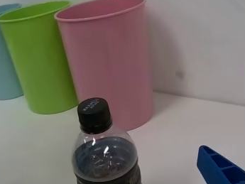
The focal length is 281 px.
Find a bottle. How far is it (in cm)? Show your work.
Location: (109, 182)
Opposite edges: (77, 181), (140, 171)
Apparent span = √((140 − 77)² + (181 − 171)²) = 64 px
Actual span ≈ 6.5 cm
Depth = focal length × actual span ÷ apparent span = 281 × 6.5 ÷ 64 = 28.5 cm
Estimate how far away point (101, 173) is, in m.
0.262
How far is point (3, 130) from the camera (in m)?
0.597
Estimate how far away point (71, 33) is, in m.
0.450
